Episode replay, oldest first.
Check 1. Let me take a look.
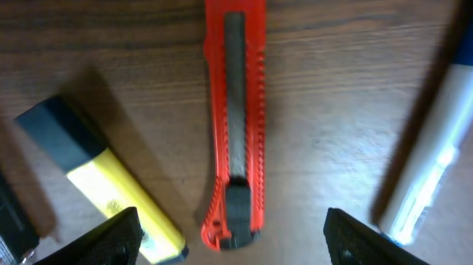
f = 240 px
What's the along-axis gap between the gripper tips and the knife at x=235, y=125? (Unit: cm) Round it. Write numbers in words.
three centimetres
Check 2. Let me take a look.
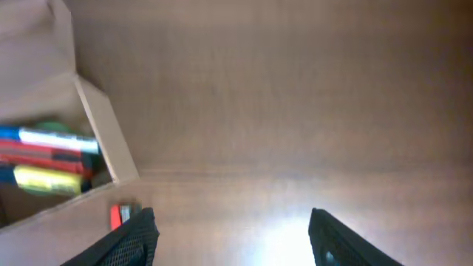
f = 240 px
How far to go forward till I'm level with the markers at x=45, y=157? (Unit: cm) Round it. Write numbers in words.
nineteen centimetres
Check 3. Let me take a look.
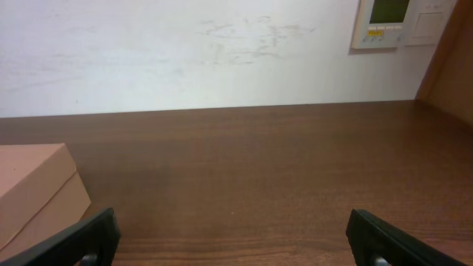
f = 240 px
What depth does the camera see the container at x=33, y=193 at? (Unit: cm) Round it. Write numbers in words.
twenty-four centimetres
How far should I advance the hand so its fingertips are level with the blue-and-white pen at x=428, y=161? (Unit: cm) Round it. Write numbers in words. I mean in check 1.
three centimetres
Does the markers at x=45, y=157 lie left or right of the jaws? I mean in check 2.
left
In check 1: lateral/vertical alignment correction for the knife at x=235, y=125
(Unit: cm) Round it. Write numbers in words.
right zero centimetres / up three centimetres
